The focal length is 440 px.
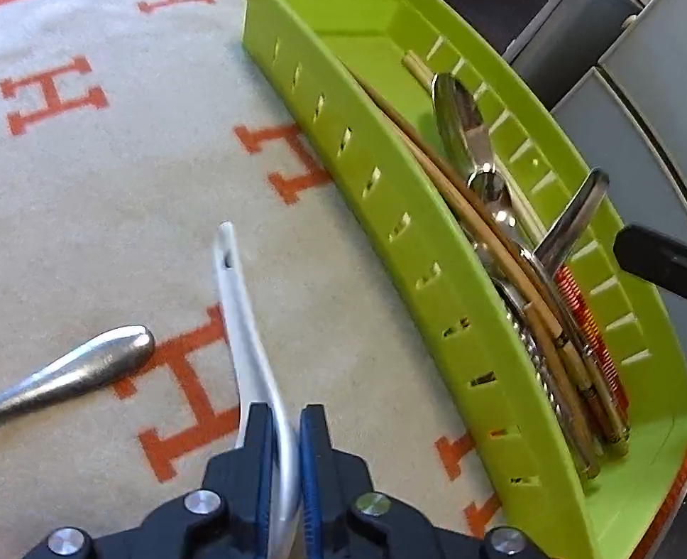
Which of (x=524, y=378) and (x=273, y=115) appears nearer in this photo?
(x=524, y=378)

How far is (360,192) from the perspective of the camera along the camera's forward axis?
17.1 cm

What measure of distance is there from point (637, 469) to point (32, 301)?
262mm

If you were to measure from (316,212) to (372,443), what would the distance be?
9.1 cm

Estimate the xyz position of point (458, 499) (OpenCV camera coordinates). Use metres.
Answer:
(0.046, 0.081, 0.146)

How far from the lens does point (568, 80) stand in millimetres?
573

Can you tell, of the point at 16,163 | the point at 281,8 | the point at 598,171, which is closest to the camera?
the point at 16,163

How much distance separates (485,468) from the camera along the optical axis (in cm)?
15.5

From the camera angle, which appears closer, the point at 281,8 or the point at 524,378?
the point at 524,378

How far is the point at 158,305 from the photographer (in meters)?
0.14

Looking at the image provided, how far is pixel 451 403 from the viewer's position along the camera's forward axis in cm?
16.1

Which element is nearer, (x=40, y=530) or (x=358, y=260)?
(x=40, y=530)

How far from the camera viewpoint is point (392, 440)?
0.15 meters

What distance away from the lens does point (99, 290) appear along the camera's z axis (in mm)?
129

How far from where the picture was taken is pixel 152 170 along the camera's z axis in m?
0.15

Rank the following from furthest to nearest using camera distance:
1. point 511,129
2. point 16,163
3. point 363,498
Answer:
point 511,129 → point 16,163 → point 363,498

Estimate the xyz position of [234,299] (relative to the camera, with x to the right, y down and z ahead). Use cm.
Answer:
(-3.6, 0.6, 14.2)

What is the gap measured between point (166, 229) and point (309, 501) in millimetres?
109

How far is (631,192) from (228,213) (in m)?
0.57

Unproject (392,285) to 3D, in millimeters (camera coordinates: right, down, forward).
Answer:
(19, 2, 173)

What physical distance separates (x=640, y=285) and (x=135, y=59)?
271 mm

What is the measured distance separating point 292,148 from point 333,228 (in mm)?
42

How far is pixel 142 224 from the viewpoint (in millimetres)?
145
